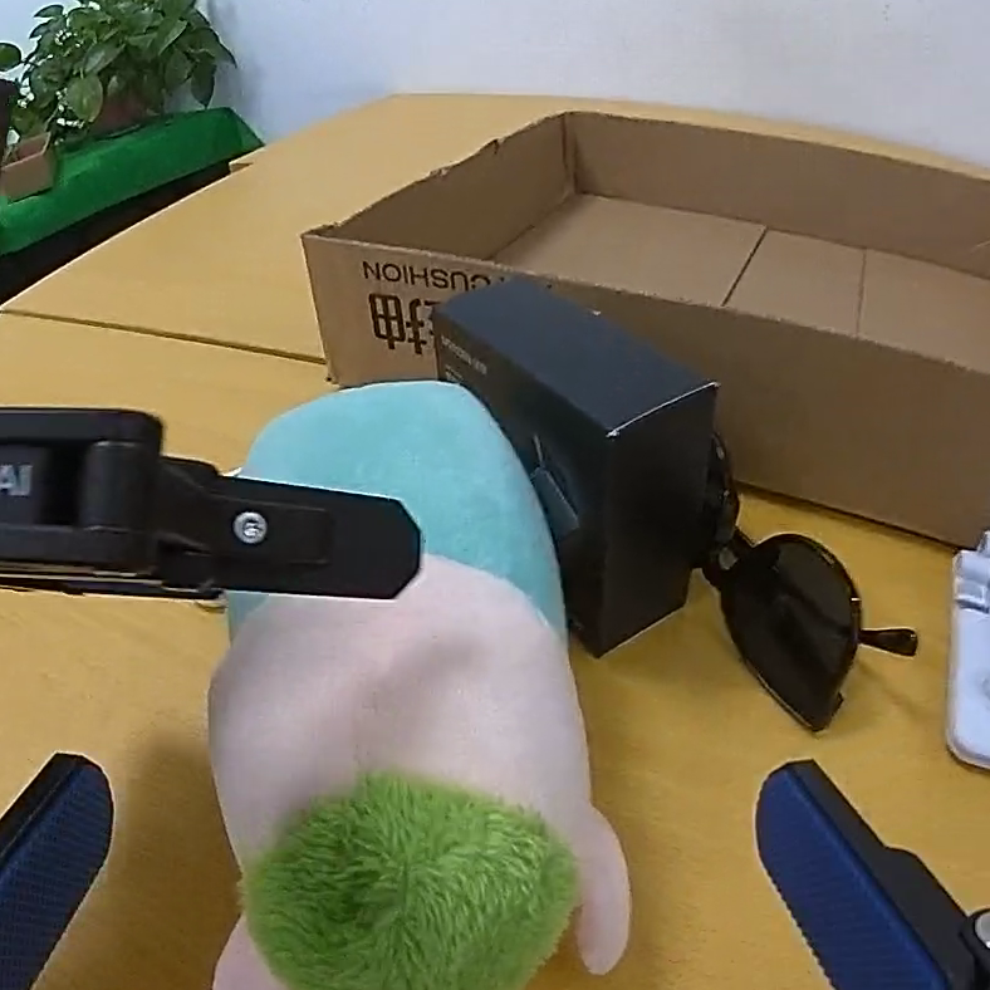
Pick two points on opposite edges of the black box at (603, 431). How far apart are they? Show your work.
Actual size ≈ 12.2 cm
Edge pixels: (525, 278), (686, 594)
Size in pixels = √((686 − 525)² + (594 − 278)²) = 355 px
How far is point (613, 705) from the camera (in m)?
0.25
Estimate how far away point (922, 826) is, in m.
0.19
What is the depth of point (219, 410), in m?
0.41
